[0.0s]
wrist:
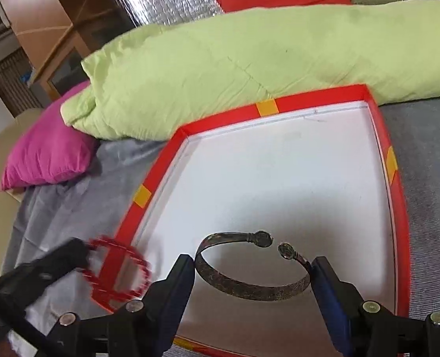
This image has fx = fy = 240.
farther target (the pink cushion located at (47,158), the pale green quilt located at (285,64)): The pink cushion
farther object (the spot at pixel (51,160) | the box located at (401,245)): The spot at pixel (51,160)
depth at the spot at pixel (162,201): 29.3 cm
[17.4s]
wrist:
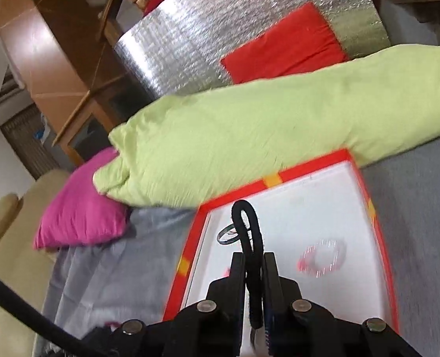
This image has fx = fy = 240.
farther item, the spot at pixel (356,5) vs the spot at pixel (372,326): The spot at pixel (356,5)
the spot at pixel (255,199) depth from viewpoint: 38.1 cm
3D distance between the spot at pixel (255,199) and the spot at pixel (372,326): 32.5 cm
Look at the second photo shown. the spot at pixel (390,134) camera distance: 25.8 cm
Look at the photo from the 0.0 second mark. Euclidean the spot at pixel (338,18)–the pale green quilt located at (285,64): 9.4 cm
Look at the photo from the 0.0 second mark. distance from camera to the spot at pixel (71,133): 49.3 cm
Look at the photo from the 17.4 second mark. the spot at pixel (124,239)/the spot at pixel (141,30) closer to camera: The spot at pixel (124,239)
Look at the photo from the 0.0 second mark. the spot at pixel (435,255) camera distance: 10.3 cm
